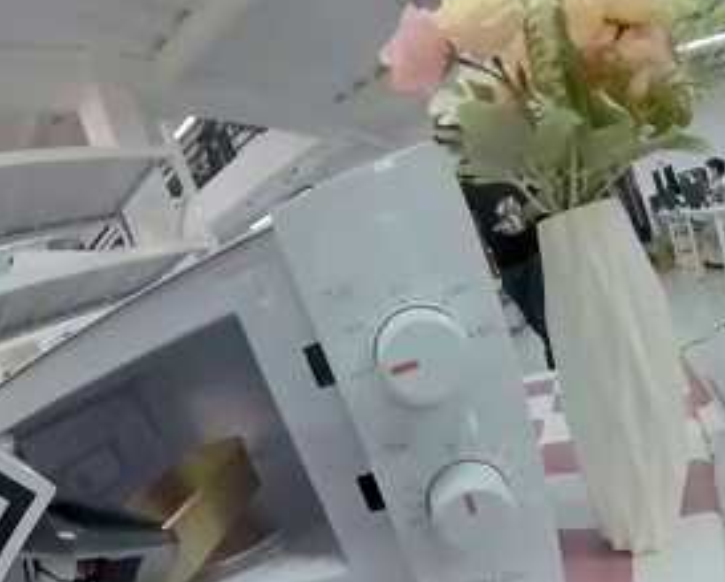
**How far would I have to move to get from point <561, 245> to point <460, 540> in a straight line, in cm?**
15.0

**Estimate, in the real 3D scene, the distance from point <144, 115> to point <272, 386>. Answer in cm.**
281.4

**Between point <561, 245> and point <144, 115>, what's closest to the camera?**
point <561, 245>

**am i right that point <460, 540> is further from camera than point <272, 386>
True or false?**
False

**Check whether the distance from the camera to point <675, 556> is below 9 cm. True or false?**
False

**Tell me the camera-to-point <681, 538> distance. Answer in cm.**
18.3

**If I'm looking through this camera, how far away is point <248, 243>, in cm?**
20.3

